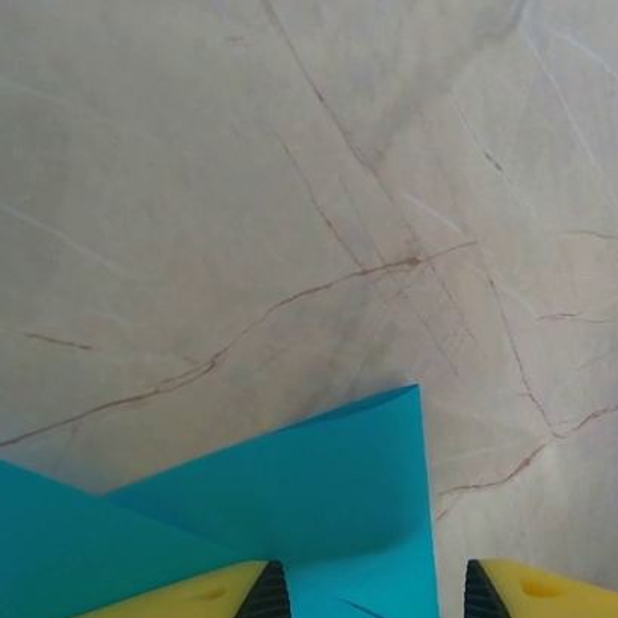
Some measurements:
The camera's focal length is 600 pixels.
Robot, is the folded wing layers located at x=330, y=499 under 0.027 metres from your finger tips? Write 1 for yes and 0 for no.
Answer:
1
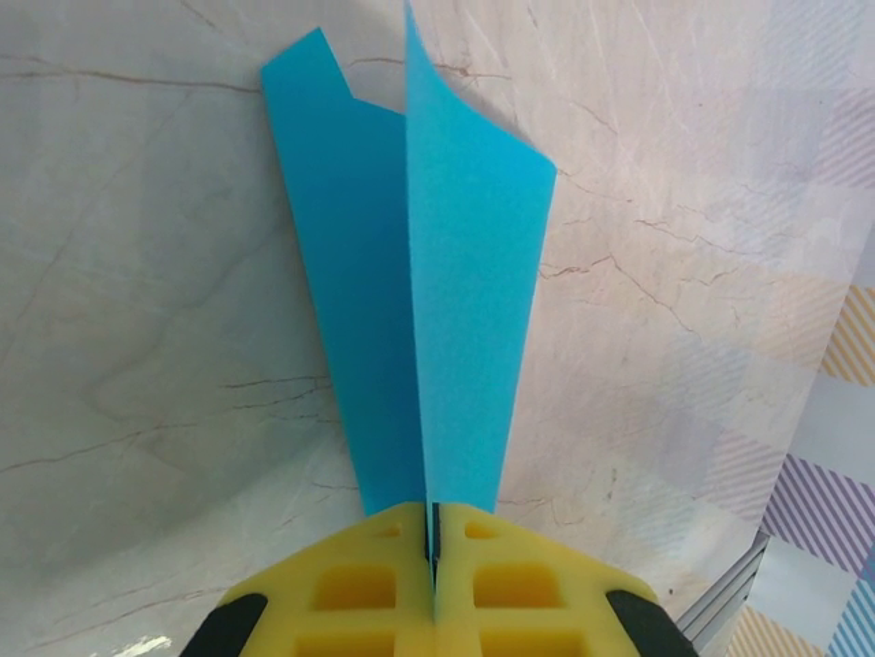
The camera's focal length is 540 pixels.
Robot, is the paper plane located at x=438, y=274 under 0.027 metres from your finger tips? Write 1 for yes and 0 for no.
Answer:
0
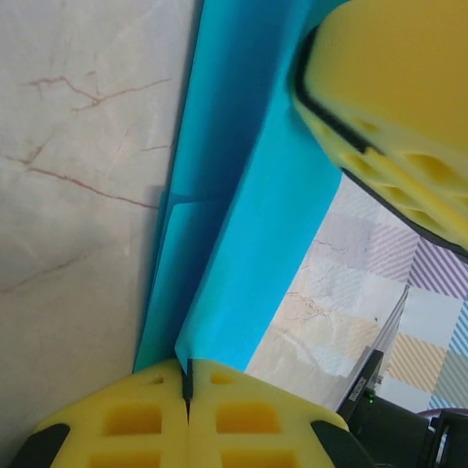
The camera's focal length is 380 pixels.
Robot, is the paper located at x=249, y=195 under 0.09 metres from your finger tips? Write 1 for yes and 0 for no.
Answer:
1
